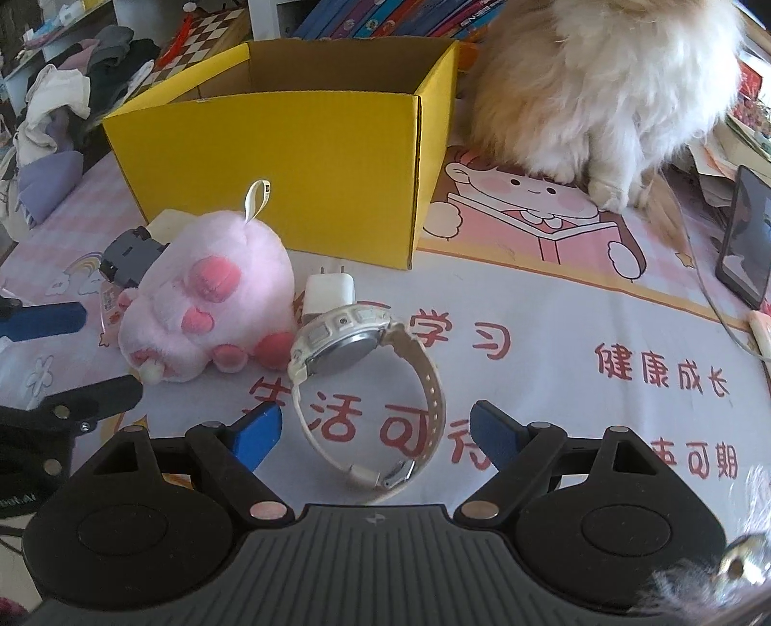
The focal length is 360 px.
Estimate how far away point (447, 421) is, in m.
0.18
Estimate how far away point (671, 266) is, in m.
0.24
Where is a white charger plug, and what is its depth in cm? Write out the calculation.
Position in the image: (330, 292)
Endpoints: (303, 299), (352, 279)
Span in the image = sqrt((352 - 303)^2 + (299 - 279)^2) = 53 px
True span: about 3.0 cm
Distance from the camera = focal length * true span / span in the image = 360 * 3.0 / 53 = 20.4 cm
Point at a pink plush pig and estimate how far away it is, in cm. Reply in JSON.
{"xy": [203, 304], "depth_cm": 15.0}
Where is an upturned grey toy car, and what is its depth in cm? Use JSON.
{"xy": [128, 253], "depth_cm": 19.4}
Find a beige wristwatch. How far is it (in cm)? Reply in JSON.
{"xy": [371, 376], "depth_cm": 19.2}
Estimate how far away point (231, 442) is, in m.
0.10
